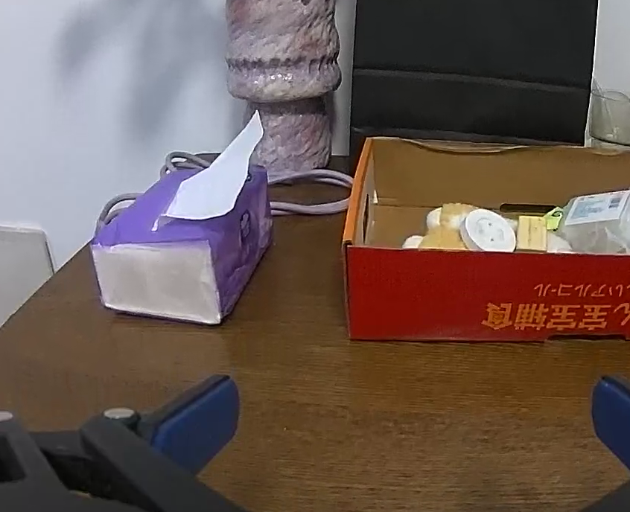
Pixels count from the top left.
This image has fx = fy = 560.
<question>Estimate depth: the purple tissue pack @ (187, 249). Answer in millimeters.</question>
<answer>369</answer>
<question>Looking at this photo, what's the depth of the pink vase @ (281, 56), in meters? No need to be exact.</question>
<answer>0.58</answer>
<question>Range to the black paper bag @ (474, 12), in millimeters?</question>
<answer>523</answer>
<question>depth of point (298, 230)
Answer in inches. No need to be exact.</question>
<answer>21</answer>
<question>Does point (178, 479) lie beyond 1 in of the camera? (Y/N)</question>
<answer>Y</answer>
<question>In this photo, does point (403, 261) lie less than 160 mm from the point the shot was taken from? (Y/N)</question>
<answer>N</answer>
